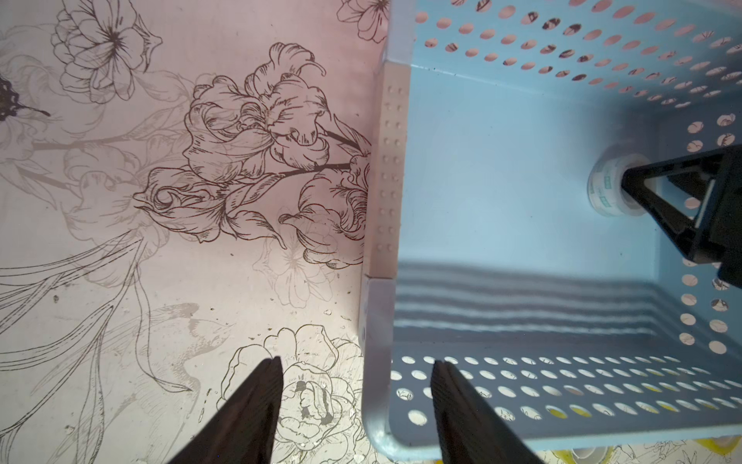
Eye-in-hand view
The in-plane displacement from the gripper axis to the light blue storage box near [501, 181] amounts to 11 centimetres to the right and 3 centimetres up.
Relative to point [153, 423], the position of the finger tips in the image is higher.
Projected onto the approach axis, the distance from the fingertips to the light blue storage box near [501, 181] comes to 13 centimetres.
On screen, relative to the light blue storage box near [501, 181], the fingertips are lower.
